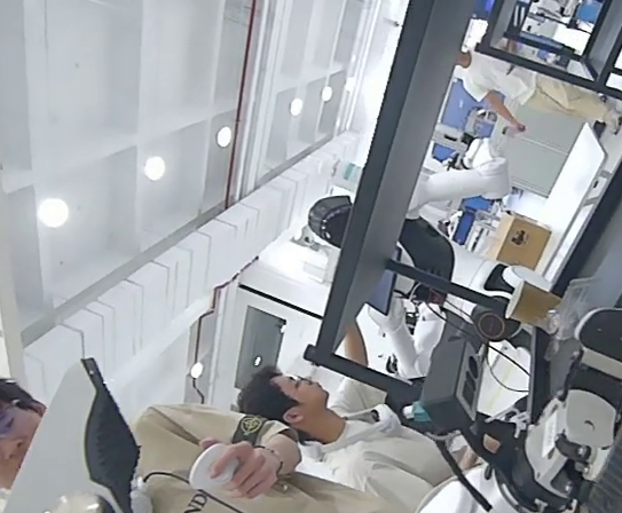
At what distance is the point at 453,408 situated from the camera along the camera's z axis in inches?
14.86

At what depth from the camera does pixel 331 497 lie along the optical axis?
89.5 cm

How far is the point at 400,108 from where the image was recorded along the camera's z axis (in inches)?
23.81

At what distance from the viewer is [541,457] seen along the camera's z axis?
14.23 inches

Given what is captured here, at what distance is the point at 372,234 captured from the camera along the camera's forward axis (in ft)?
2.35

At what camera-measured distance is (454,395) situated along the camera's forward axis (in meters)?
0.37

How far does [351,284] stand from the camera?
70.7cm

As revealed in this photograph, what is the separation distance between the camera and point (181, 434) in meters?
0.97

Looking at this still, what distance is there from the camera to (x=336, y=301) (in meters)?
0.72
